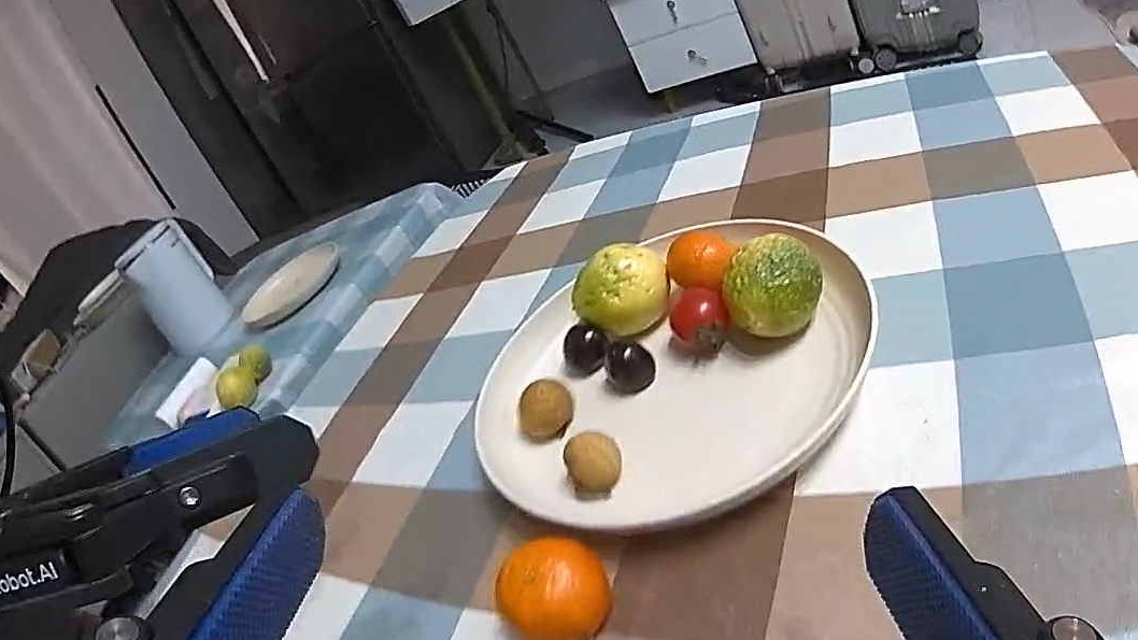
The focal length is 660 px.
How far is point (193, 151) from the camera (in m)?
3.002
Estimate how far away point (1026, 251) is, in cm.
29.2
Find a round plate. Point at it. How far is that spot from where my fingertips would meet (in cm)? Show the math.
Where the fingertips would meet: at (599, 493), depth ≈ 12.9 cm
Round plate: at (722, 429), depth ≈ 29.5 cm
Forward = object depth - fingertip depth = 29.5 - 12.9 = 16.6 cm
Right of the fingertips ≈ 5.8 cm
Down from the fingertips ≈ 1.7 cm
Distance = √(forward² + right² + down²) = √(16.6² + 5.8² + 1.7²) = 17.7 cm
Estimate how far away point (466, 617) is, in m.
0.269
